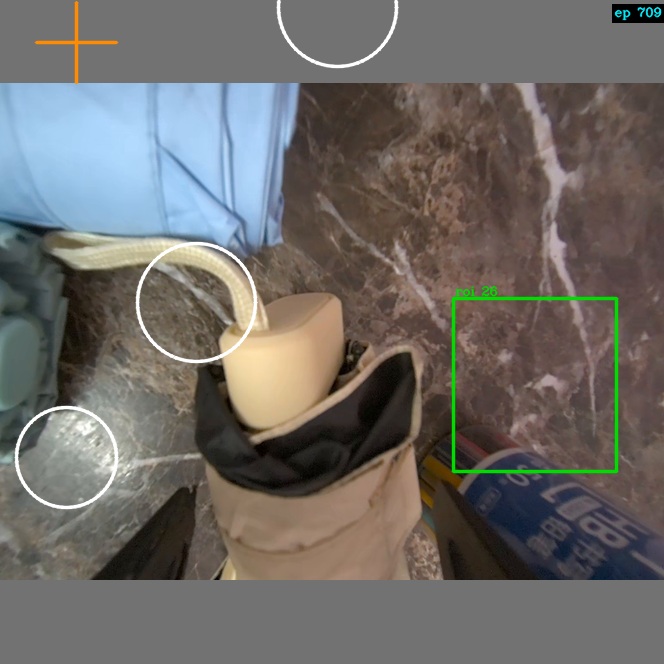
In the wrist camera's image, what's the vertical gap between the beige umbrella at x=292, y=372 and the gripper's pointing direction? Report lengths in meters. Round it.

up 0.05

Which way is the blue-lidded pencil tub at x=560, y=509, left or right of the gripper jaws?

right

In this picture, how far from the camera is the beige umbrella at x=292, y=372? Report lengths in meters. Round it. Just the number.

0.07

